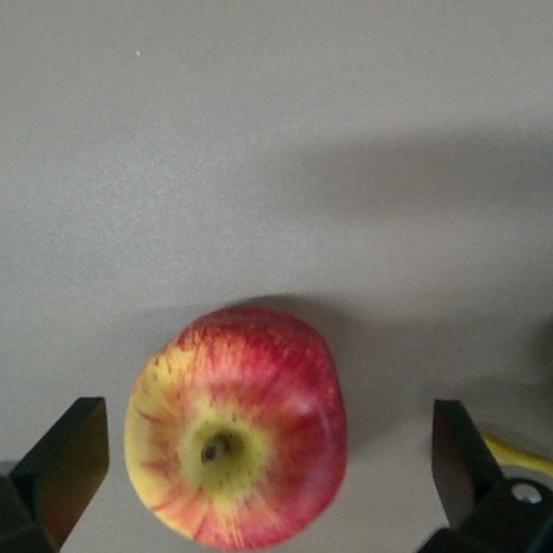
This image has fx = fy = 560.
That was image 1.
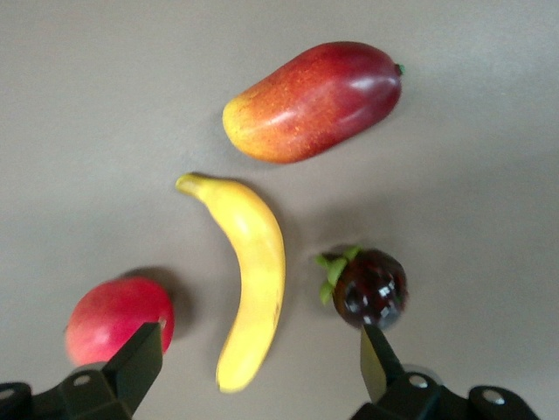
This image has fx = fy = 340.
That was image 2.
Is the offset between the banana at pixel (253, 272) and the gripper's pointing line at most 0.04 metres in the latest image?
yes
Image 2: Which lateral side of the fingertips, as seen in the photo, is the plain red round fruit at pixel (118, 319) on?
left
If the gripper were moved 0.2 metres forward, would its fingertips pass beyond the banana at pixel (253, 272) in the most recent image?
yes
